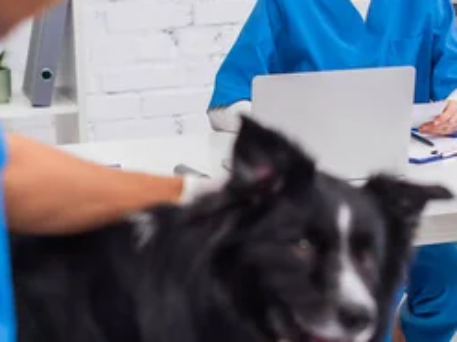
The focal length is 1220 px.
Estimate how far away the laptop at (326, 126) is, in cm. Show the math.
Edge pixels: (251, 111), (412, 111)
True size ≈ 25.1 cm
Size in the image = 412 - 251 = 161 px
Distance = focal length * true size / size in the image = 1220 * 25.1 / 161 = 190.2 cm
